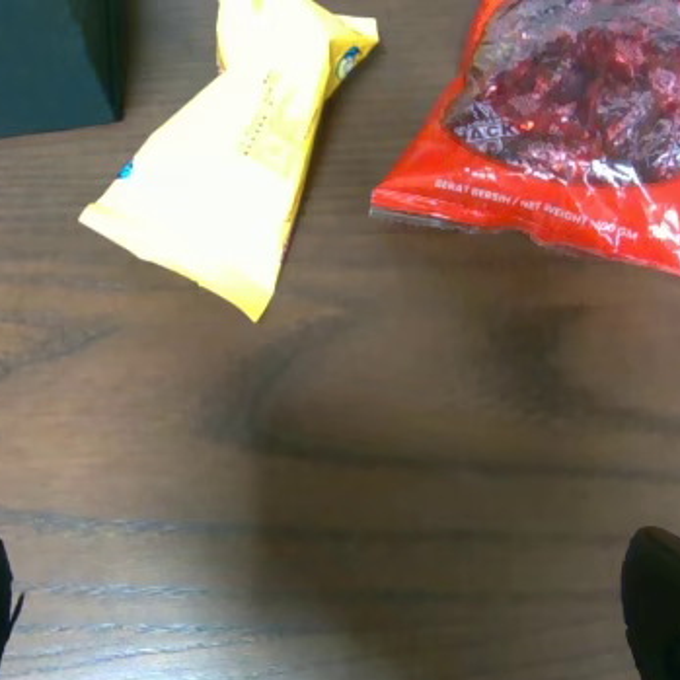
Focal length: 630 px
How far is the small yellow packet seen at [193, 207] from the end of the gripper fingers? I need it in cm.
Approx. 14 centimetres
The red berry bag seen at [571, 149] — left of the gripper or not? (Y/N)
N
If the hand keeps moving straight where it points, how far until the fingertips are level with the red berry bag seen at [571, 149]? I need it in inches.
Approx. 5 inches
